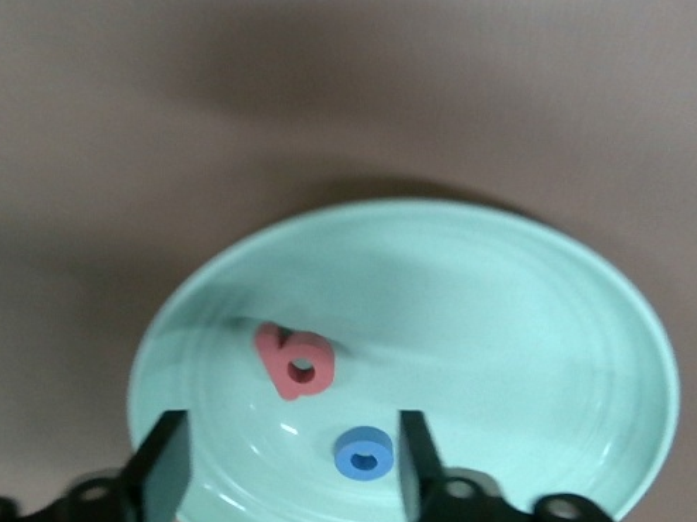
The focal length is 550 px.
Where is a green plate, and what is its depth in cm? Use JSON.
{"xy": [462, 313], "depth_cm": 19.7}
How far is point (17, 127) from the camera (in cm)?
17.4
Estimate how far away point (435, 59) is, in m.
0.161
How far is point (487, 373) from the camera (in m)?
0.210
